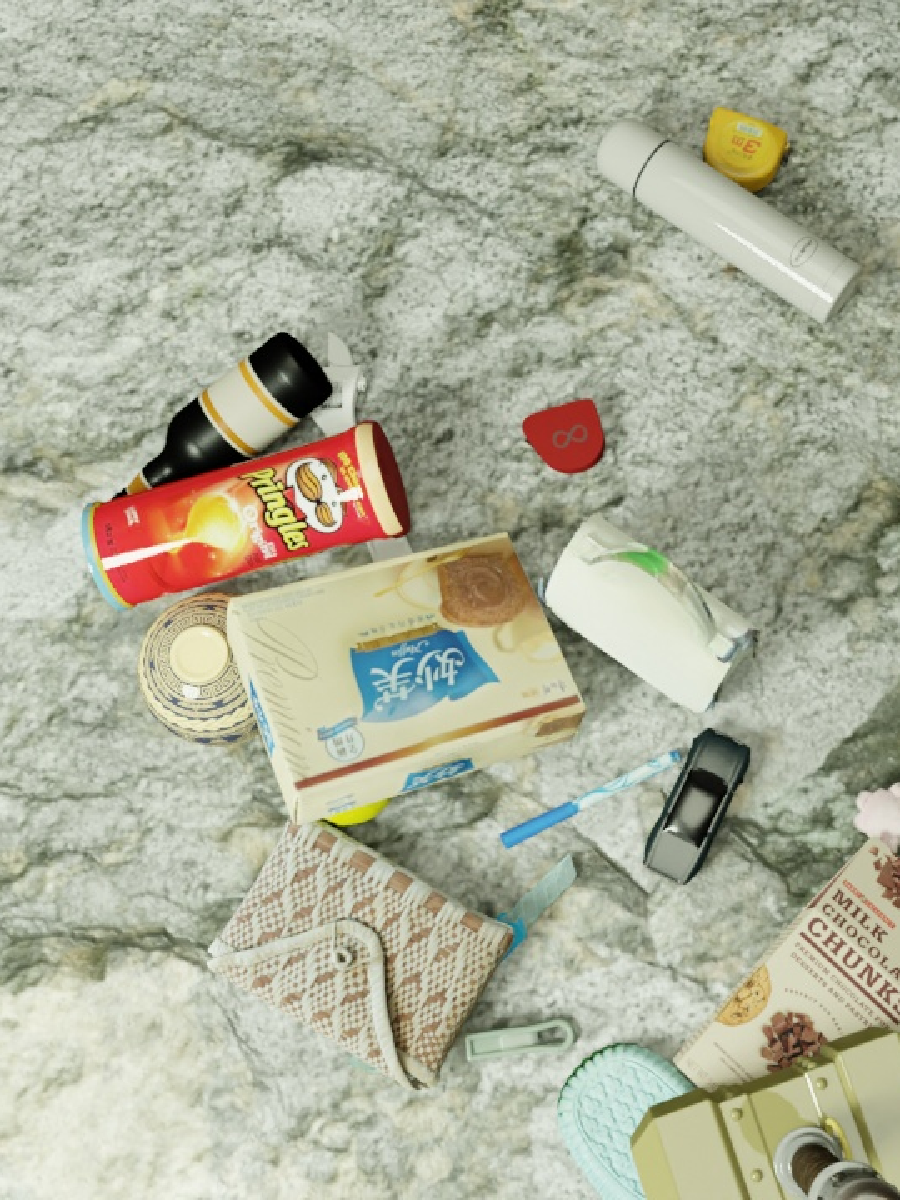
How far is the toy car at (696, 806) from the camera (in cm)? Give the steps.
Edge pixels: (729, 736), (663, 875)
Actual span ≈ 10.9 cm
Span in pixels = √((729 - 663)² + (875 - 736)²) = 154 px
Focal length ≈ 1530 px
Distance = focal length × actual span / span in pixels = 1530 × 10.9 / 154 = 108.3 cm
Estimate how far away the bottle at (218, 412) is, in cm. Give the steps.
Edge pixels: (119, 497), (307, 349)
Actual span ≈ 17.6 cm
Span in pixels = √((307 - 119)² + (497 - 349)²) = 239 px
Distance = focal length × actual span / span in pixels = 1530 × 17.6 / 239 = 112.7 cm
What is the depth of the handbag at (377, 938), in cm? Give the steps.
Edge pixels: (248, 889), (468, 1013)
Actual span ≈ 17.2 cm
Span in pixels = √((468 - 248)² + (1013 - 889)²) = 253 px
Distance = focal length × actual span / span in pixels = 1530 × 17.2 / 253 = 104.0 cm
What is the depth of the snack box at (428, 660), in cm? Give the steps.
Edge pixels: (256, 714), (548, 619)
Actual span ≈ 21.2 cm
Span in pixels = √((548 - 256)² + (714 - 619)²) = 307 px
Distance = focal length × actual span / span in pixels = 1530 × 21.2 / 307 = 105.7 cm
